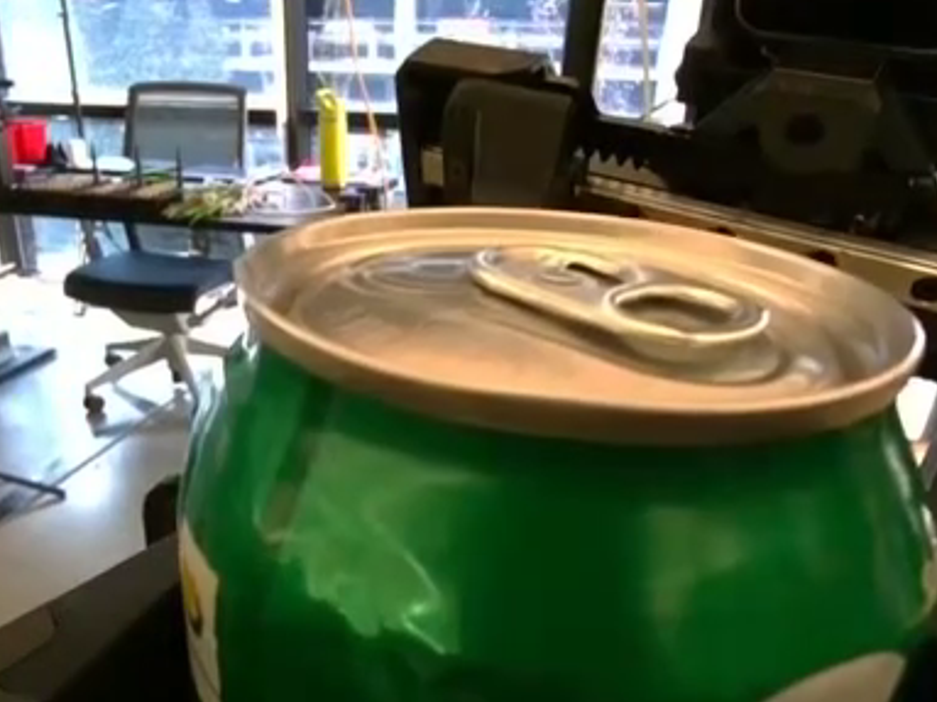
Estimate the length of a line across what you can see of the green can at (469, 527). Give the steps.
Real size ≈ 6.4 cm
Edge pixels: (182, 527), (930, 527)
Apparent size = 930 - 182 = 748 px
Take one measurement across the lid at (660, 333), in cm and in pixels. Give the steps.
Real size ≈ 5.6 cm
Edge pixels: (245, 292), (915, 359)
Apparent size = √((915 - 245)² + (359 - 292)²) = 673 px
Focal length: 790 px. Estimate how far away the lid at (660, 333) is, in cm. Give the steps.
Depth = focal length · real size / apparent size = 790 · 5.6 / 673 = 6.6 cm
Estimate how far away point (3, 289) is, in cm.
337.0
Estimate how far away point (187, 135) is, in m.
2.91
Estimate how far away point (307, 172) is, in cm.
252.4
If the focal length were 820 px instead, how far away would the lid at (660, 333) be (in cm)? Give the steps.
Depth = focal length · real size / apparent size = 820 · 5.6 / 673 = 6.8 cm
